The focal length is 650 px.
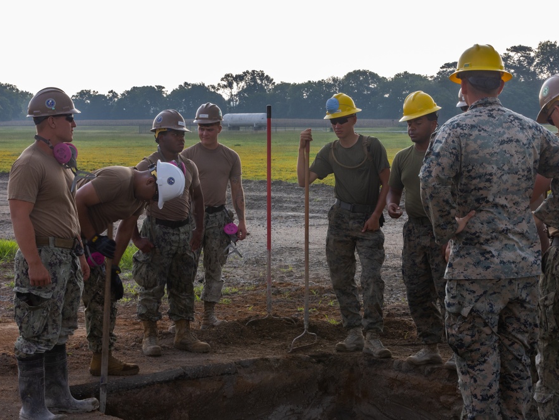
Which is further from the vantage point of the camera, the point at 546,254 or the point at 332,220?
the point at 332,220

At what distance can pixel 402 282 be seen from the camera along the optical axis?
8.92m

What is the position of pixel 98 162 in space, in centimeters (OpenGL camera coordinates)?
(-818, 213, -2949)

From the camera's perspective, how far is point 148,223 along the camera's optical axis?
594 centimetres

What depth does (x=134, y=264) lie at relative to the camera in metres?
6.01

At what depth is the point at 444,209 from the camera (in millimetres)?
3670

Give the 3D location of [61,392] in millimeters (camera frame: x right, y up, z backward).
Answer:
(-1566, -1309, -4688)

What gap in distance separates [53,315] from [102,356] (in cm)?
87

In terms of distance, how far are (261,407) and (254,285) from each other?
3115mm

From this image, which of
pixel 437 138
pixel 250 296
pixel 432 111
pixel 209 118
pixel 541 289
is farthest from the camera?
pixel 250 296

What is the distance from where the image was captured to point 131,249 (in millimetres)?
10885

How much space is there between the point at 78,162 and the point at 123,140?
962 inches

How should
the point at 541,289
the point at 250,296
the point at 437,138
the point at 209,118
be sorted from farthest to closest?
the point at 250,296, the point at 209,118, the point at 541,289, the point at 437,138

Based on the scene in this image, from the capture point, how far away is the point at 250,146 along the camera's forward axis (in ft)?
140

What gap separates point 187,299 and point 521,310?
3246 millimetres

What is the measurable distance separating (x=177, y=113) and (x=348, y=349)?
8.98 feet

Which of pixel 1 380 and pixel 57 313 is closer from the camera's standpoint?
pixel 57 313

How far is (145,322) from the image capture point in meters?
6.02

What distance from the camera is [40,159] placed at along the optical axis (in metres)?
4.25

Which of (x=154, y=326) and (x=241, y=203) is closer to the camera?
(x=154, y=326)

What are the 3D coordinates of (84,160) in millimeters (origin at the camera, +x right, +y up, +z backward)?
(-9348, 2383, -31315)

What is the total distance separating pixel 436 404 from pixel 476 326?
2097mm

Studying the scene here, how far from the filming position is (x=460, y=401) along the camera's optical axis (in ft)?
17.9
